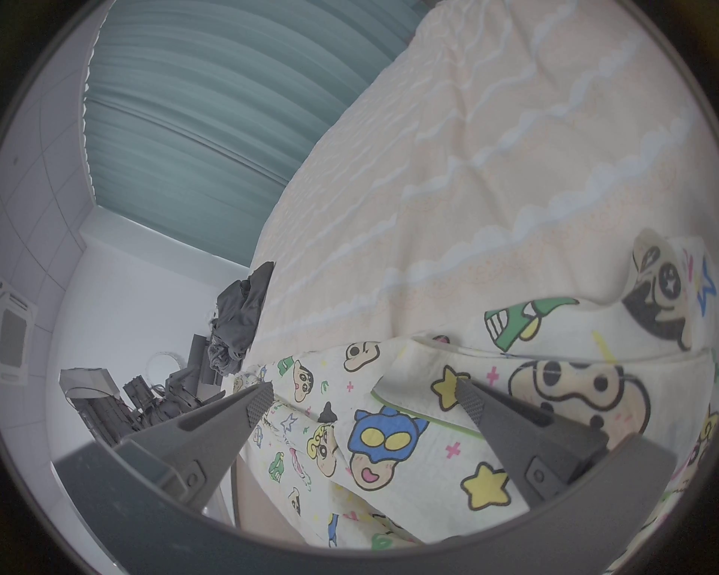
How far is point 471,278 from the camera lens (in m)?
0.105

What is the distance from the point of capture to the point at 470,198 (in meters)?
0.119

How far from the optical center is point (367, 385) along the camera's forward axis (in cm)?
13.2

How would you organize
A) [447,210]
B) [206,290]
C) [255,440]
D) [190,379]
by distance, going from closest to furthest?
[447,210] < [255,440] < [190,379] < [206,290]

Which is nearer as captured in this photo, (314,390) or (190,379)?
(314,390)

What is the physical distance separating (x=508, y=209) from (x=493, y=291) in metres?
0.056

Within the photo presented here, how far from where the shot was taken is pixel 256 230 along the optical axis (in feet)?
6.509

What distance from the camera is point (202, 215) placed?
5.518 ft

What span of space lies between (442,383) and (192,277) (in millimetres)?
2923

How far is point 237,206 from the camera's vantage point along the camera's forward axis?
1.662m

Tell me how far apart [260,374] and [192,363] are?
2334mm

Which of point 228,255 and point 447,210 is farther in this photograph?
point 228,255

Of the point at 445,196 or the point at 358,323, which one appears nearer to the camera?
the point at 445,196

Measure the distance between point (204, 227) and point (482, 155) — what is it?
8.636 ft

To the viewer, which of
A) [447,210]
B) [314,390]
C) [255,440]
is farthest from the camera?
[255,440]

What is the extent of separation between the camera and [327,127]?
1.133m

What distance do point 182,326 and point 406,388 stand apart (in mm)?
2917

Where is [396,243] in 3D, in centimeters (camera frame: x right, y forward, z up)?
(3.1, 15.8, 3.7)

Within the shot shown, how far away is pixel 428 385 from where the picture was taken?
0.098 metres

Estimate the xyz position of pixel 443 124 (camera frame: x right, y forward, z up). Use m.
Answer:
(0.088, 0.156, 0.171)

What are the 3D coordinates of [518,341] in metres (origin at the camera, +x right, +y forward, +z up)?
(0.074, 0.073, -0.025)

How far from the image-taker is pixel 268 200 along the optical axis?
65.16 inches

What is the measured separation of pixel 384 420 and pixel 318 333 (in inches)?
5.60
